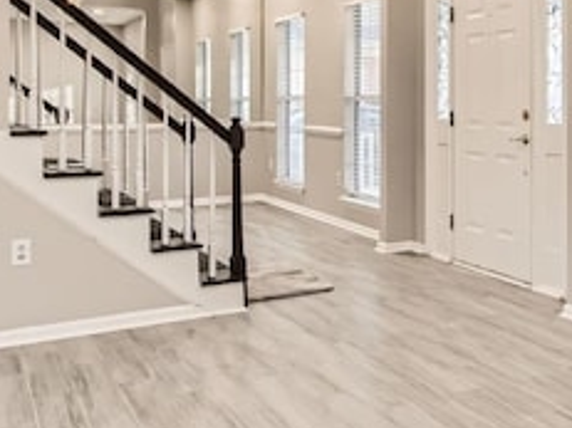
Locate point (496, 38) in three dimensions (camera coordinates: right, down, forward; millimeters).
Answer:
(1391, -1158, 4934)

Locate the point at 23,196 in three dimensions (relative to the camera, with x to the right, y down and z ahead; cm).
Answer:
(-123, -11, 410)

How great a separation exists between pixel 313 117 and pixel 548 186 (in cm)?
357

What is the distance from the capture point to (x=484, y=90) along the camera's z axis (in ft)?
16.7

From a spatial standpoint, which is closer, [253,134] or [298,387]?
[298,387]

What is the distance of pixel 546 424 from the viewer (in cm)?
284

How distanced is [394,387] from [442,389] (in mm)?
195

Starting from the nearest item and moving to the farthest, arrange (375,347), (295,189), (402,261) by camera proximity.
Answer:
(375,347) < (402,261) < (295,189)

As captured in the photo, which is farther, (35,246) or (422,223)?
(422,223)

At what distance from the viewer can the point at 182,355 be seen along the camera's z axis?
3.90m

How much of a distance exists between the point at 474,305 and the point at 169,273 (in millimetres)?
1701

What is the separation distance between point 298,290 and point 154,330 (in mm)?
1008

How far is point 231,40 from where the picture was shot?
9.70 metres

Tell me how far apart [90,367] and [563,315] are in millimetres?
2357

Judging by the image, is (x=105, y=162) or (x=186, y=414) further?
(x=105, y=162)

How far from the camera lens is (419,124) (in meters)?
6.08

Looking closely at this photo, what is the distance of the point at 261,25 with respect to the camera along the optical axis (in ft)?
29.6

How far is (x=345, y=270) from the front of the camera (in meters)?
5.52

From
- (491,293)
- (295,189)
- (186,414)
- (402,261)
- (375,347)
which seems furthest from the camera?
(295,189)

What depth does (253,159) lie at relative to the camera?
9.27 meters

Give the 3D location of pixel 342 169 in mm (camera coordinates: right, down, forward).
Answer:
(546, -420, 7276)

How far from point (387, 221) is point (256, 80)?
3.64 meters

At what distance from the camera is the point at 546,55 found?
176 inches
